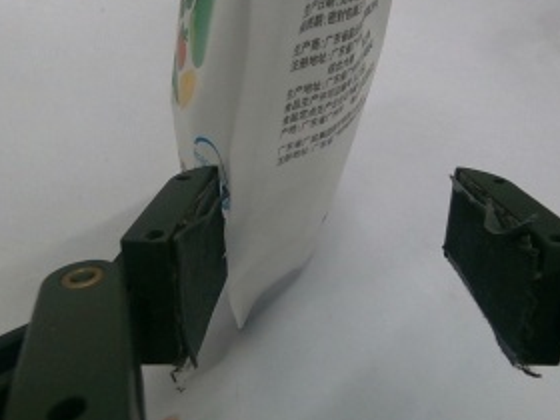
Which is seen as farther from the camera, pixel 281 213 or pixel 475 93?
pixel 475 93

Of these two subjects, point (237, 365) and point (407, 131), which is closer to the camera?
point (237, 365)

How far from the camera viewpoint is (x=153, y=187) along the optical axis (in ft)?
0.51

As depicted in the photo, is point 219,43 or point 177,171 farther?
point 177,171

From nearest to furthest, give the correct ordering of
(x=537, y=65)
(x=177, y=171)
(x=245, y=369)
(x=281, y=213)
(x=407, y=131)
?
(x=281, y=213), (x=245, y=369), (x=177, y=171), (x=407, y=131), (x=537, y=65)

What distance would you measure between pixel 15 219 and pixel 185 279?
0.09 m

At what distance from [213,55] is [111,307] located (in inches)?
1.98

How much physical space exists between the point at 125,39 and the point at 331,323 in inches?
6.18

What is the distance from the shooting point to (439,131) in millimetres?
208

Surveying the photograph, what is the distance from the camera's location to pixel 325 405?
0.395 ft

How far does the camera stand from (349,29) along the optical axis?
8.7 centimetres

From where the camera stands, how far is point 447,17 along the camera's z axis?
0.936 feet

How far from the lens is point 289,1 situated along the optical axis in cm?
7.4

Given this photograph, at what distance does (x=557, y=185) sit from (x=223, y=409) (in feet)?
0.60

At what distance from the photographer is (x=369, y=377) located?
5.03 inches

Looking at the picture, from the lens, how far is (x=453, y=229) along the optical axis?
0.10 meters

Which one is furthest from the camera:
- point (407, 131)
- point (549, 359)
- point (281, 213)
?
point (407, 131)

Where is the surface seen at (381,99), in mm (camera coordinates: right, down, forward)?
(51, -55, 214)

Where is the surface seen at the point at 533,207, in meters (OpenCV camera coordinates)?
(0.050, -0.001, 0.083)

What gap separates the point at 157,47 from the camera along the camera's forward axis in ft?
0.66

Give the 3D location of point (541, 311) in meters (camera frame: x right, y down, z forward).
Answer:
(0.047, 0.018, 0.074)

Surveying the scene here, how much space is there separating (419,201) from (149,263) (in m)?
0.13

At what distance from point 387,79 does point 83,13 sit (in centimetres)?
15.1
